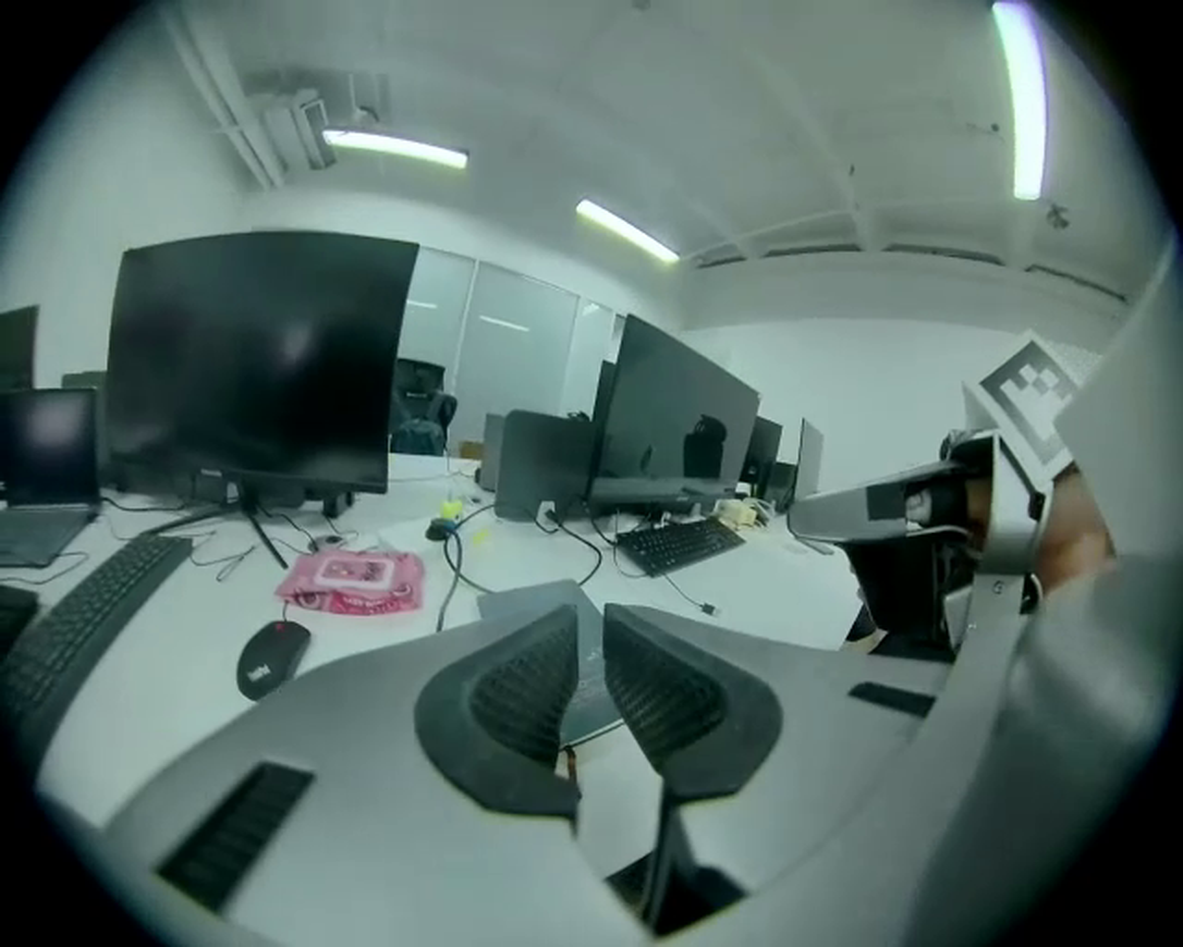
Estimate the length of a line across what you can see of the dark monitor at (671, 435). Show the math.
Actual size ≈ 38.2 cm
Opposite edges: (652, 502), (696, 351)
Size in pixels = √((696 - 652)² + (502 - 351)²) = 157 px
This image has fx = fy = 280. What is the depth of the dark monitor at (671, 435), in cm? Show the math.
Depth = focal length · actual size / size in pixels = 280 · 38.2 / 157 = 68.1 cm
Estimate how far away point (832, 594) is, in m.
0.531
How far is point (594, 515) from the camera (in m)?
0.742
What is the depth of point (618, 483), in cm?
59.6
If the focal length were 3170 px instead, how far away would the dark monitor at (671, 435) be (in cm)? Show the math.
Depth = focal length · actual size / size in pixels = 3170 · 38.2 / 157 = 771.3 cm
